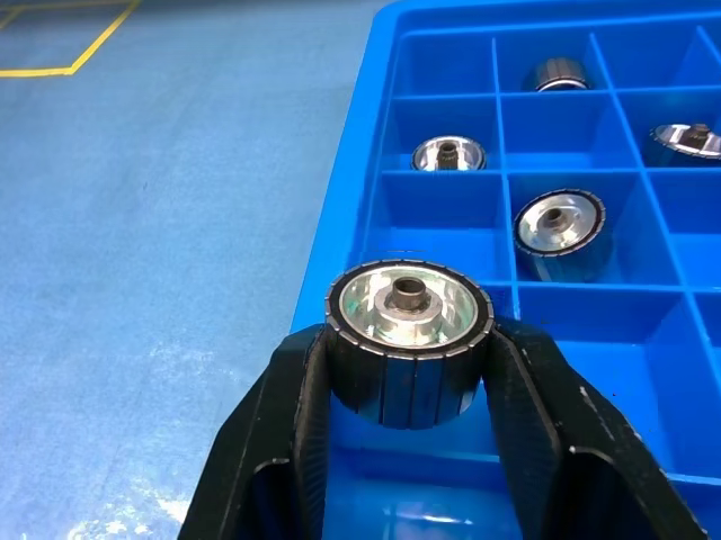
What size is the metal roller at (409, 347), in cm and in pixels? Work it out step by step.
True size ≈ 4.1 cm
Edge pixels: (409, 261), (409, 428)
Size in pixels = 428 − 261 = 167 px
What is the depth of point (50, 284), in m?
0.23
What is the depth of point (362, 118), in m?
0.17
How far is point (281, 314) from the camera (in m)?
0.20
